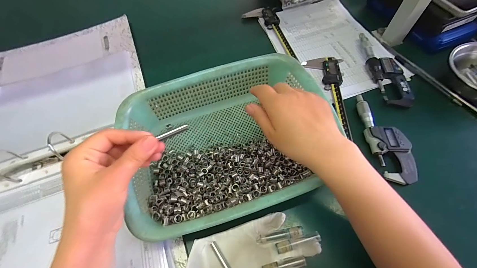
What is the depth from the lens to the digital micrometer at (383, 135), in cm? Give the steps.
Opposite edges: (360, 94), (406, 185)
True size across the line of sight ~ 16.9 cm
Size in the image = sqrt((406 - 360)**2 + (185 - 94)**2) = 102 px
Focal length ~ 210 px
Distance = focal length * true size / size in the image = 210 * 16.9 / 102 = 34.8 cm
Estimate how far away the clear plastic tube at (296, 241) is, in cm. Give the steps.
Opposite edges: (276, 249), (320, 235)
True size across the line of sight ~ 6.1 cm
Size in the image = sqrt((320 - 276)**2 + (249 - 235)**2) = 46 px
Distance = focal length * true size / size in the image = 210 * 6.1 / 46 = 27.8 cm
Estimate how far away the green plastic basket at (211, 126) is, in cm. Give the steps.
Opposite edges: (114, 125), (307, 71)
True size across the line of sight ~ 30.3 cm
Size in the image = sqrt((307 - 114)**2 + (125 - 71)**2) = 200 px
Distance = focal length * true size / size in the image = 210 * 30.3 / 200 = 31.8 cm
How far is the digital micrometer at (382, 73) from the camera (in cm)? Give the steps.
Opposite edges: (362, 33), (405, 107)
True size across the line of sight ~ 16.9 cm
Size in the image = sqrt((405 - 362)**2 + (107 - 33)**2) = 86 px
Distance = focal length * true size / size in the image = 210 * 16.9 / 86 = 41.3 cm
